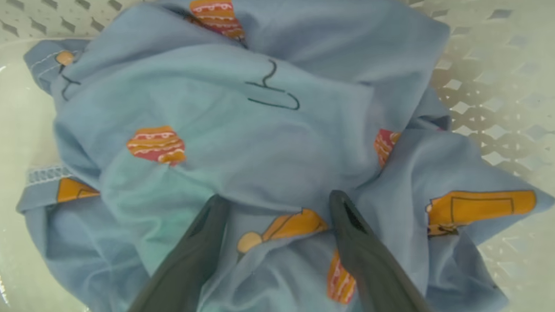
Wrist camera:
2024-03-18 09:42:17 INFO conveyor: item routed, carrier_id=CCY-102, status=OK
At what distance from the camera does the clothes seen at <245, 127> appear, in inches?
3.3 in
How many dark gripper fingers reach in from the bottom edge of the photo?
Two
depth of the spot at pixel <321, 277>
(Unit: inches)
3.3 in
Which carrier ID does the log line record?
CCY-102
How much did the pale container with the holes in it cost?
Can't tell from the photo
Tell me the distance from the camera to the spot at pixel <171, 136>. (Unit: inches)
3.4 in
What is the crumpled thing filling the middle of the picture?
A blue printed cloth or garment
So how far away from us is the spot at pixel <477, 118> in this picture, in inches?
4.2 in
